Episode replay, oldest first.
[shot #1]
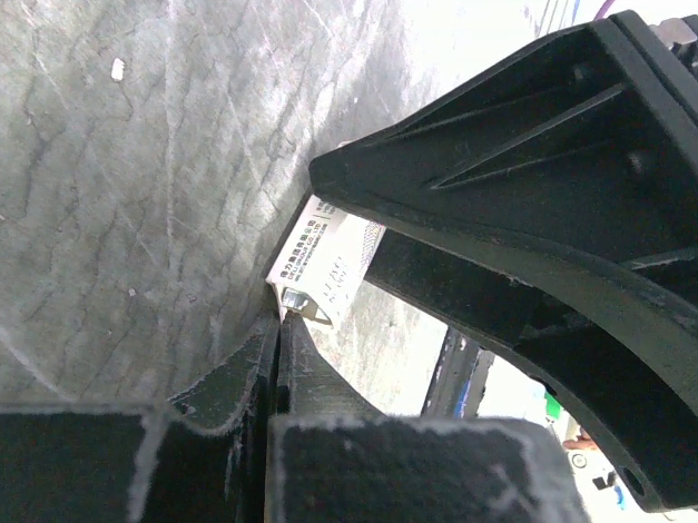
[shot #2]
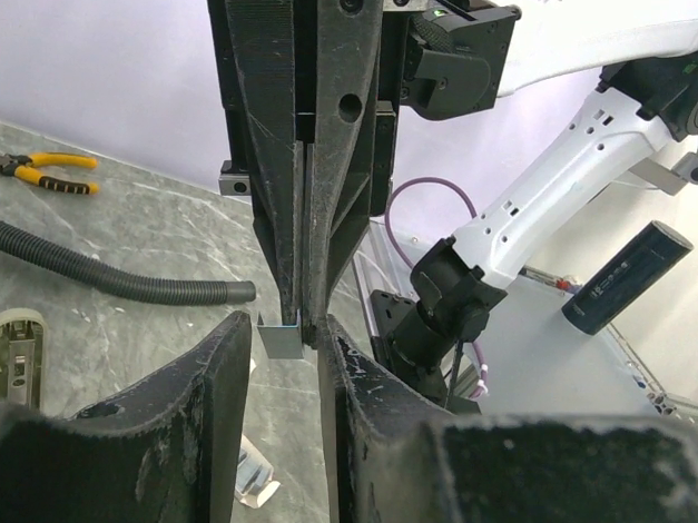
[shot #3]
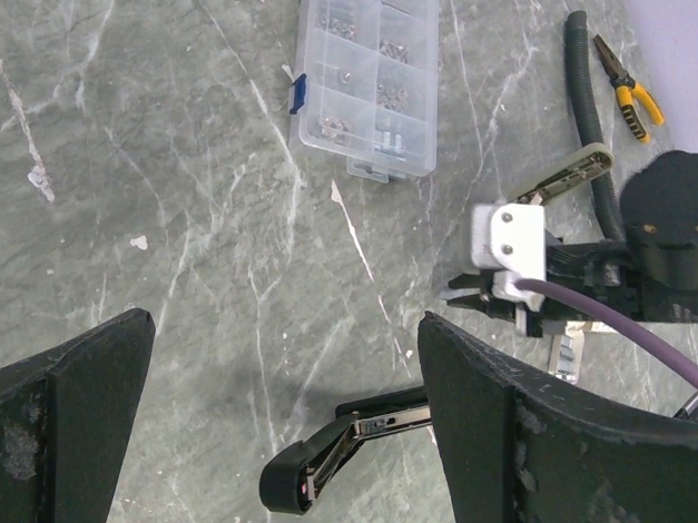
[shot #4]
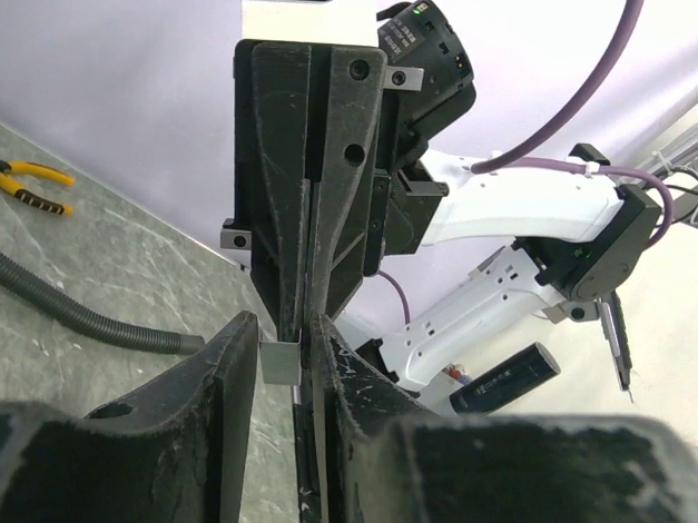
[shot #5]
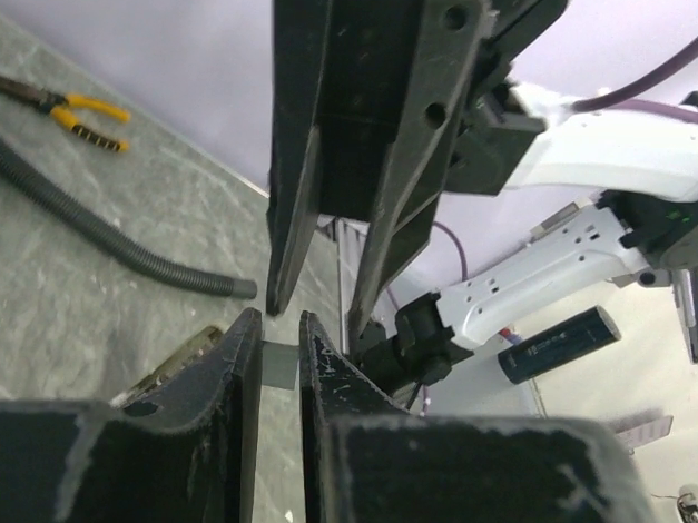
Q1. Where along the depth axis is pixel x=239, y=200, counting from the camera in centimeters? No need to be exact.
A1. Somewhere near 65 centimetres.

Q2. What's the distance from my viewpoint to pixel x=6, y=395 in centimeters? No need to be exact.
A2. The depth is 32 centimetres.

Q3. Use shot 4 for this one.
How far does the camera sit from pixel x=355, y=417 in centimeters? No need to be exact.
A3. Its depth is about 7 centimetres.

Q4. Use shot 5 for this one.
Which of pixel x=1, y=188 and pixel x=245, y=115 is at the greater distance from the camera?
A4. Pixel x=245, y=115 is deeper.

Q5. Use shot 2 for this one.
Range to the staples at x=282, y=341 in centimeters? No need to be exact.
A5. Maybe 16 centimetres.

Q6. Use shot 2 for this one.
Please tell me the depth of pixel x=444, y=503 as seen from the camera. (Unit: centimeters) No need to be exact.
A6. I'd say 3 centimetres.

